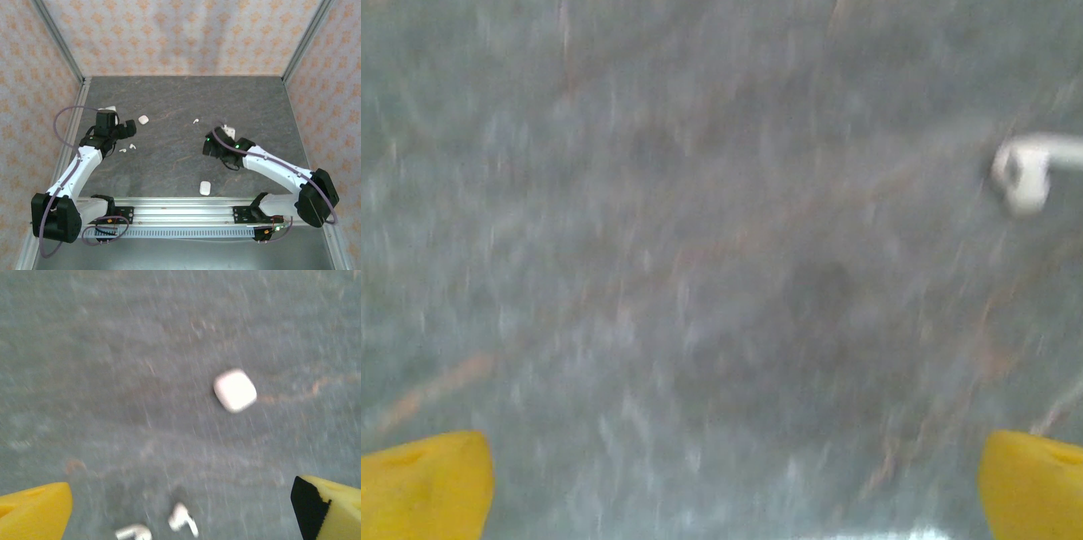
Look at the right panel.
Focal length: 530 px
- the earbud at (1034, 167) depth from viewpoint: 0.169m
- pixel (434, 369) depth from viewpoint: 0.208m
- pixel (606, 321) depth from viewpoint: 0.198m
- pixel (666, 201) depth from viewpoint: 0.196m
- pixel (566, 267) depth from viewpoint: 0.201m
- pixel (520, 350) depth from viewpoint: 0.203m
